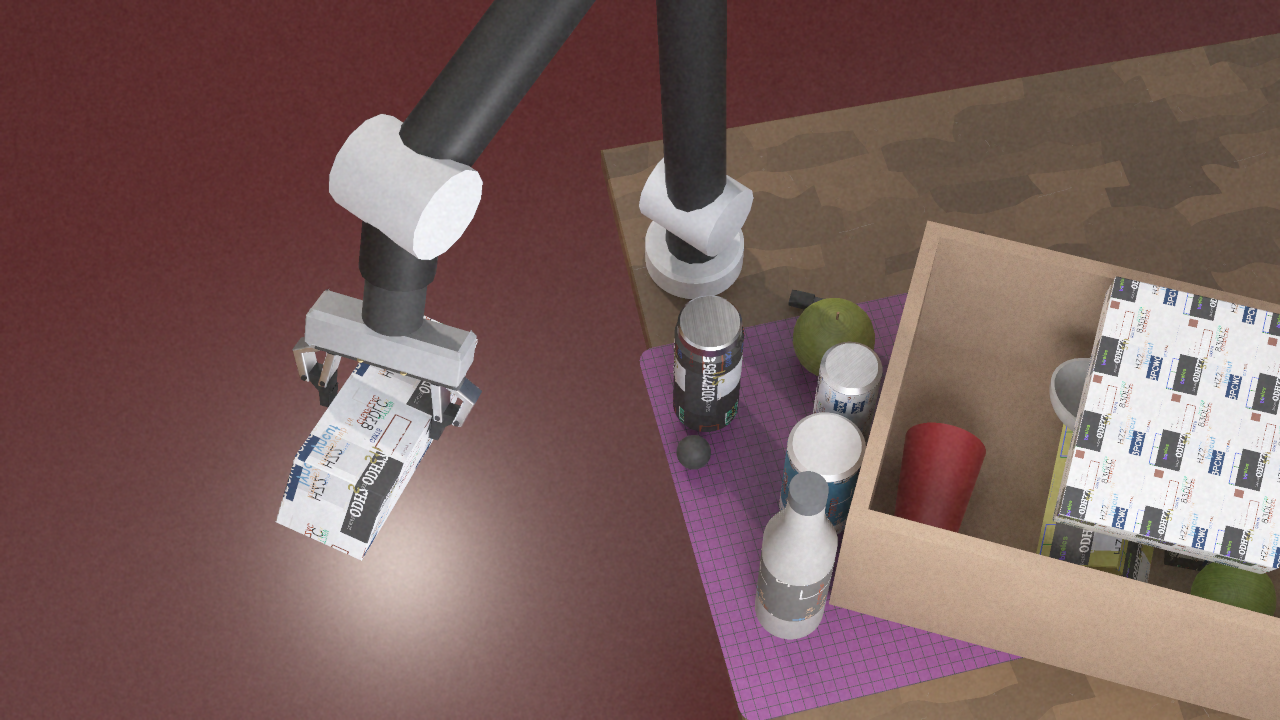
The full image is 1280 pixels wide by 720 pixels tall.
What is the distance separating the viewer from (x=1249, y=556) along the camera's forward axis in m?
1.43

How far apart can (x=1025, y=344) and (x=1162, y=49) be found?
129.4 cm

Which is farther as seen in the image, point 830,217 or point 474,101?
point 830,217

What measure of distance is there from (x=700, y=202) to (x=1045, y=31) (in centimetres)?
136.4

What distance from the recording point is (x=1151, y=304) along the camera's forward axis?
1475 mm

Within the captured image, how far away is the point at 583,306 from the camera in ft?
8.45

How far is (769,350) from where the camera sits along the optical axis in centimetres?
172.2

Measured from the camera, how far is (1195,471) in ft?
4.74

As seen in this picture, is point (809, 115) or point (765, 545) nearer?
point (765, 545)

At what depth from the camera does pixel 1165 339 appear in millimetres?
1468

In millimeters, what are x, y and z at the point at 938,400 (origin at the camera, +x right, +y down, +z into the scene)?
(276, 37, 1691)

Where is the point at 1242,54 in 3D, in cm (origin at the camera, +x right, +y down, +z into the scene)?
(62.7, -31.8, 190.2)

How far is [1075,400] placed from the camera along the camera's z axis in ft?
5.19

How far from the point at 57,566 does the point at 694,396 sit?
3.710 feet

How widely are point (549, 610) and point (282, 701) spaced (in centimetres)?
35.2

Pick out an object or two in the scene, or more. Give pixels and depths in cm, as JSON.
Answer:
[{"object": "jar", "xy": [707, 363], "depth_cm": 156.5}, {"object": "ball", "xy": [693, 452], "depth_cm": 163.5}]

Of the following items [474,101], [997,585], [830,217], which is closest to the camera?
[474,101]

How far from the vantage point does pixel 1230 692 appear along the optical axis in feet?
4.93
